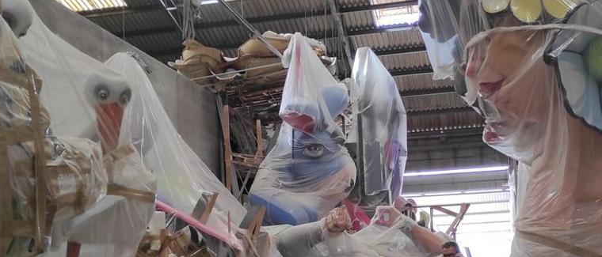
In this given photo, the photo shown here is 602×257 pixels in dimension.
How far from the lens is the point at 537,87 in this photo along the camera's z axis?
299cm

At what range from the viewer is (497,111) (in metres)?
3.16

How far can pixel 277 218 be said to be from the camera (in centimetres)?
804

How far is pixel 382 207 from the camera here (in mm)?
8228

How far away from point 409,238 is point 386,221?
1.21 ft

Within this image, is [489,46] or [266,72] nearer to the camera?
[489,46]

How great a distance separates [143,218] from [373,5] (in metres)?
9.24

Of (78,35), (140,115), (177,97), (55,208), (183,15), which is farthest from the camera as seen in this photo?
(183,15)

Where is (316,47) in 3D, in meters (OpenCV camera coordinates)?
(0.19, -0.99, 8.84)

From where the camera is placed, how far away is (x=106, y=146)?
303 cm

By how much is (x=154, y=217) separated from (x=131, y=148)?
107 centimetres

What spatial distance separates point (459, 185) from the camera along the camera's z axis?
1606cm

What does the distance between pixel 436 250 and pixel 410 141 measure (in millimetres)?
8629

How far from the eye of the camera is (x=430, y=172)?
53.2ft

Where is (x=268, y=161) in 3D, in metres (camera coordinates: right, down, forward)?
(-0.37, 0.39, 8.36)

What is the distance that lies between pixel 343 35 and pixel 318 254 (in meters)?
5.66

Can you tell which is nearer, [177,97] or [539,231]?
[539,231]

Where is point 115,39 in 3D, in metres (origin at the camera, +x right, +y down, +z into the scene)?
(-1.75, -0.84, 6.91)

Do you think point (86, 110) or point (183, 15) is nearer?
point (86, 110)

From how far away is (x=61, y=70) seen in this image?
2784 millimetres

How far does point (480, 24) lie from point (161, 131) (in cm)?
212

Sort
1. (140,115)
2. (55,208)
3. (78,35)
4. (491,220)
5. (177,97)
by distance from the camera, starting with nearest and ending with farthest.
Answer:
(55,208) < (140,115) < (78,35) < (177,97) < (491,220)

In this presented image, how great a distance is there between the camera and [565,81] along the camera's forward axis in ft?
9.39
